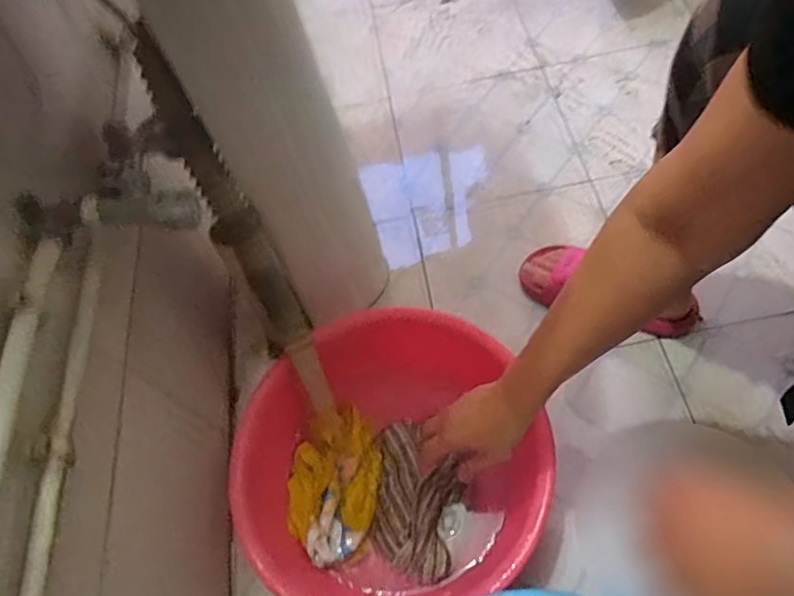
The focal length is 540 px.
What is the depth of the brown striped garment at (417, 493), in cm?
63.5
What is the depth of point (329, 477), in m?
0.63
